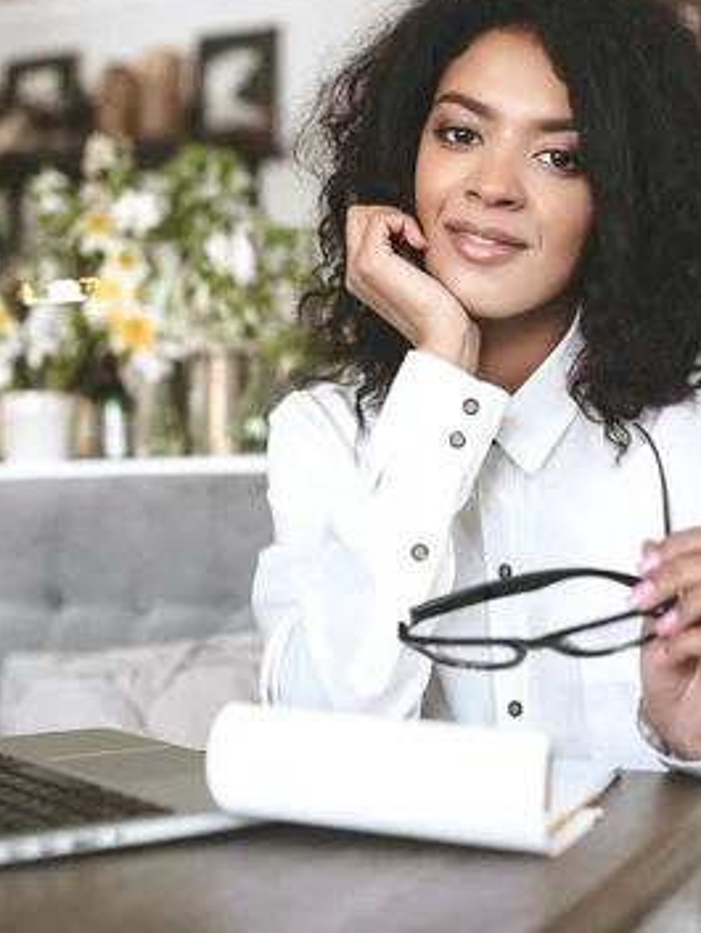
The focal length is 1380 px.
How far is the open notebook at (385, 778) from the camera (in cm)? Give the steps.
Edge pixels: (205, 752), (600, 799)
True size: about 19.0 cm
Size in the image = sqrt((600 - 205)^2 + (799 - 752)^2) = 398 px
Depth = focal length * true size / size in the image = 1380 * 19.0 / 398 = 65.9 cm
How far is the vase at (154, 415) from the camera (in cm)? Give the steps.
Edge pixels: (173, 363), (173, 456)
True size: about 14.7 cm
Size in the image = 456 - 363 = 93 px
Depth = focal length * true size / size in the image = 1380 * 14.7 / 93 = 218.1 cm
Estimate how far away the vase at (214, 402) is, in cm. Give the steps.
Edge pixels: (217, 347), (217, 457)
True size: about 17.2 cm
Size in the image = 457 - 347 = 110 px
Depth = focal length * true size / size in the image = 1380 * 17.2 / 110 = 215.8 cm
